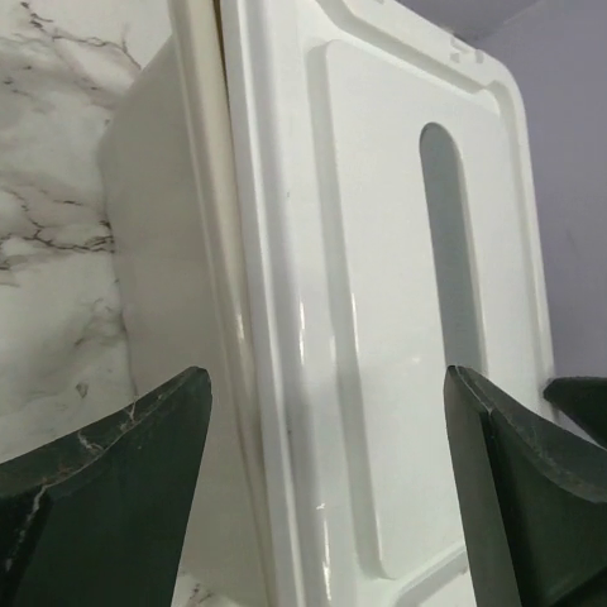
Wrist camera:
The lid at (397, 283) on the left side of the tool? no
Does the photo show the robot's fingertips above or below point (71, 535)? above
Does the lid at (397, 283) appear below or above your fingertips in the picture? above
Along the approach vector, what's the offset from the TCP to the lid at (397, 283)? about 7.8 centimeters
